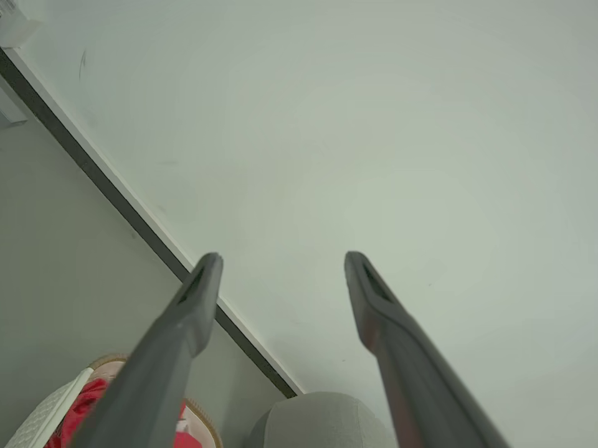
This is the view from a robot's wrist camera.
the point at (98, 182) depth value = 700 mm
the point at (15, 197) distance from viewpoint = 516 mm
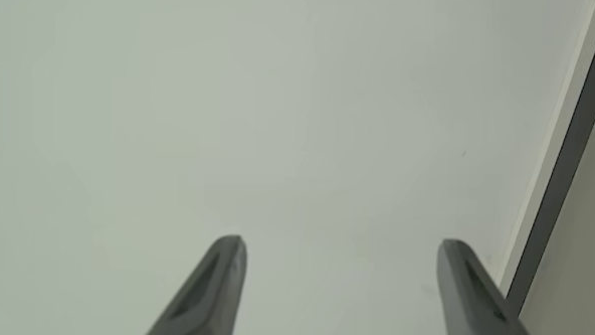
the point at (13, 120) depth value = 706 mm
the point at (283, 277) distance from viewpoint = 844 mm
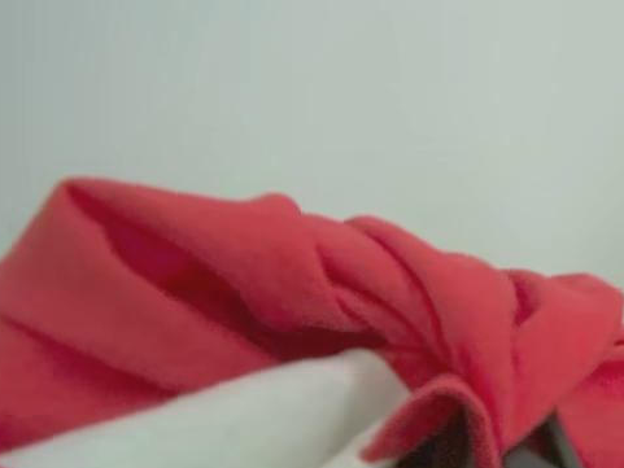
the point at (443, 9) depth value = 704 mm
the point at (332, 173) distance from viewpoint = 735 mm
